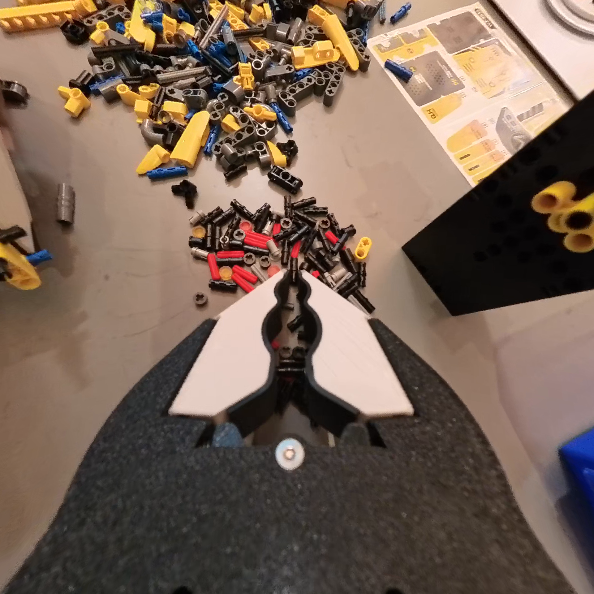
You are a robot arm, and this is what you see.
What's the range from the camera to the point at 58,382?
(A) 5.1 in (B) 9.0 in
A
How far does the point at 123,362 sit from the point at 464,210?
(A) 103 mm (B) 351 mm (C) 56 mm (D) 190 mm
D
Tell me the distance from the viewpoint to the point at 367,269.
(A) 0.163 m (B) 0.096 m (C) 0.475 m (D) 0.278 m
A
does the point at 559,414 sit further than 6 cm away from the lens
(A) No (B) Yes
B
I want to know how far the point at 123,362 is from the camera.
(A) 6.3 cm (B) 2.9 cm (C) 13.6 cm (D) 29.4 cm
C
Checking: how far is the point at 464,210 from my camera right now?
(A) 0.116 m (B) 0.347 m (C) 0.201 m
A
